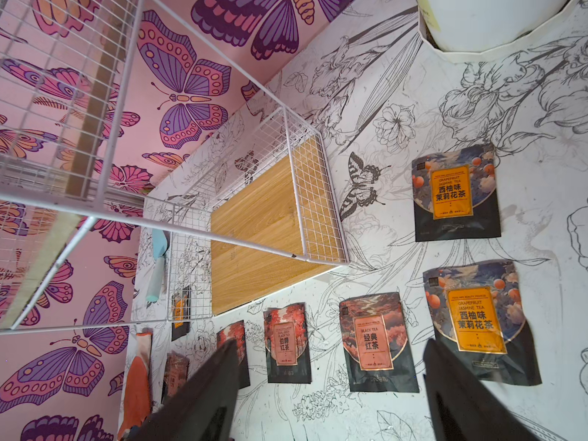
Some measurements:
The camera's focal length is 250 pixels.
<question>What's the distance from the claw tips to the orange-label tea bag at (370, 327)? Tell me briefly.</question>
<answer>roughly 20.0 cm</answer>
<question>What lateral offset do the fingertips have to make up to be aligned with the reddish-pink label at (283, 330)? Tell me briefly.</question>
<answer>Probably 6.9 cm to the left.</answer>
<question>Tell me the distance from the viewpoint to the reddish-pink label at (283, 330). Tell me briefly.</question>
<answer>That's 35.5 cm.</answer>
